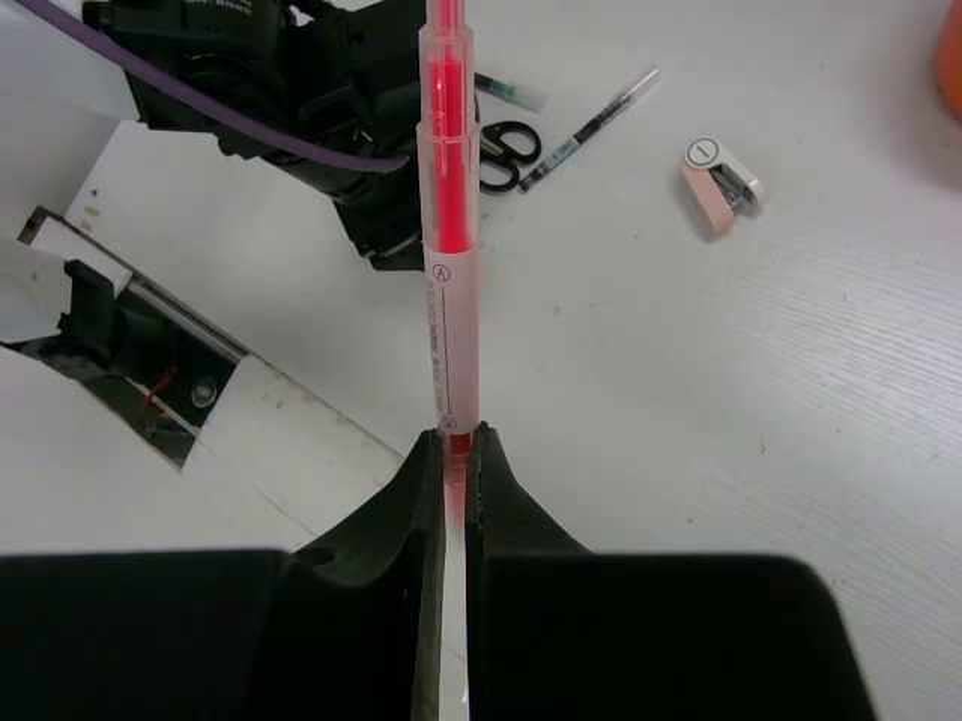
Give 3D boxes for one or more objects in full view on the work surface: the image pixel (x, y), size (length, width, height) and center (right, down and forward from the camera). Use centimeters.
pink stapler: [720, 184], [6.3, 4.2, 2.7], [16.7, -12.2, 42.1] cm

